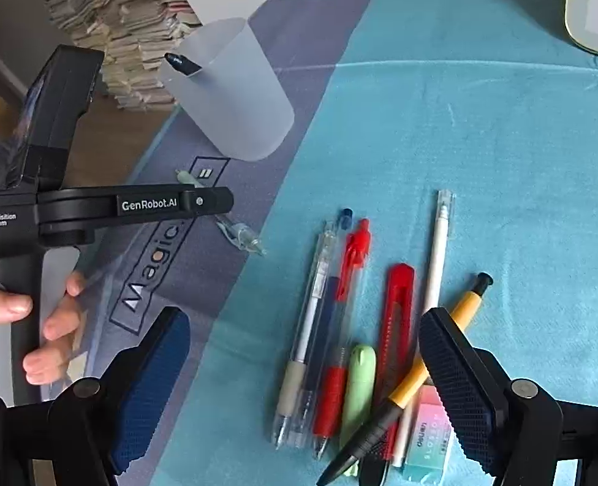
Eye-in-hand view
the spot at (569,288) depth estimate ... 0.161 m
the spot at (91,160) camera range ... 1.512 m
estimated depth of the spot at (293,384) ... 0.191 m
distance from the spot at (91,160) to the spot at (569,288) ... 1.780 m
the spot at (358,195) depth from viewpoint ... 0.241 m
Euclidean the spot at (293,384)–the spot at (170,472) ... 0.103 m
